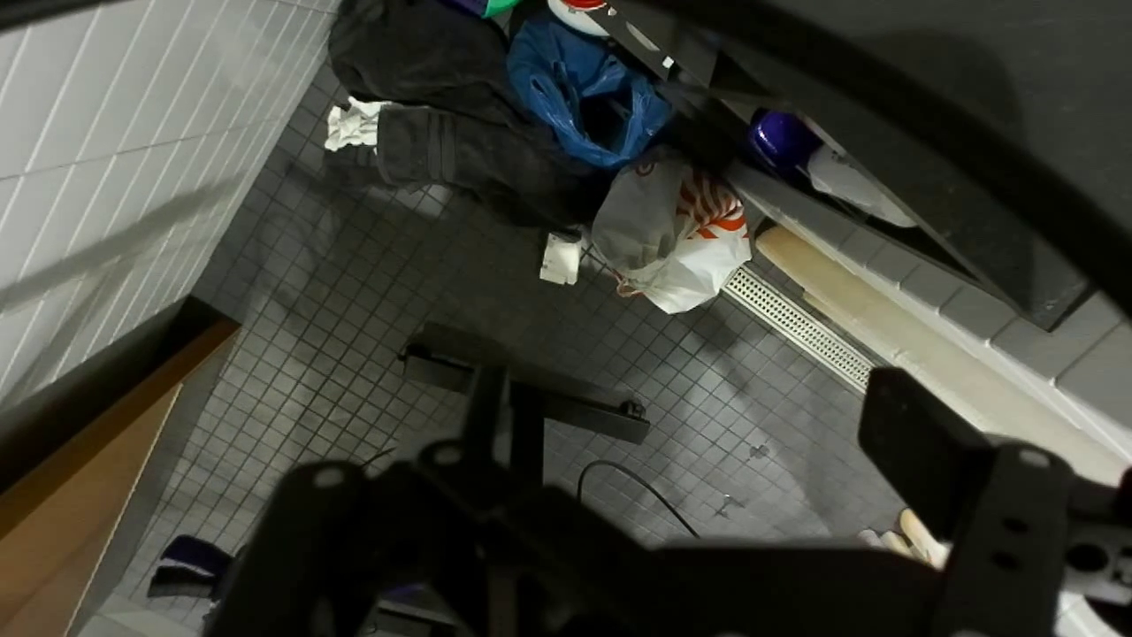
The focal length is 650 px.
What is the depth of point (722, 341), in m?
1.623
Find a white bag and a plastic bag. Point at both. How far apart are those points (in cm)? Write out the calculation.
White bag: at (669, 224), depth ≈ 119.1 cm
Plastic bag: at (563, 69), depth ≈ 110.7 cm
Difference in the image plane ≈ 31.8 cm
Depth difference = 119.1 - 110.7 = 8.4 cm
Straight-line distance = √(difference in the image plane² + depth difference²) = √(31.8² + 8.4²) = 32.9 cm
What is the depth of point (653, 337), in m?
1.613
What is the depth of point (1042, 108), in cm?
44.8
